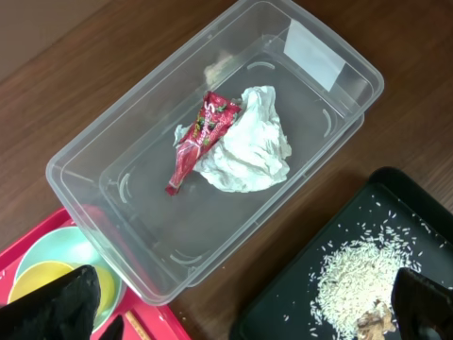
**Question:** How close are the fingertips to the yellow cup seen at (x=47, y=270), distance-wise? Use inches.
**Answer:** ~12.7 in.

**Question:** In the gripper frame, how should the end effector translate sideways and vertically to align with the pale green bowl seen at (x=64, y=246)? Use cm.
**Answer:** Left 21.3 cm, down 15.9 cm.

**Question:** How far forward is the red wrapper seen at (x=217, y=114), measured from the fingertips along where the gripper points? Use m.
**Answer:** ~0.301 m.

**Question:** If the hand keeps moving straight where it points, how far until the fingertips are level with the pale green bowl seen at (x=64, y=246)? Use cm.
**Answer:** ~21.4 cm.

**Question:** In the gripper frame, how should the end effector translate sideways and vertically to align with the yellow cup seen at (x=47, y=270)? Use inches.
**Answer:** Left 8.4 in, down 6.4 in.

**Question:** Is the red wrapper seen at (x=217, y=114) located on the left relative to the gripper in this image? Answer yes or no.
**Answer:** Yes.

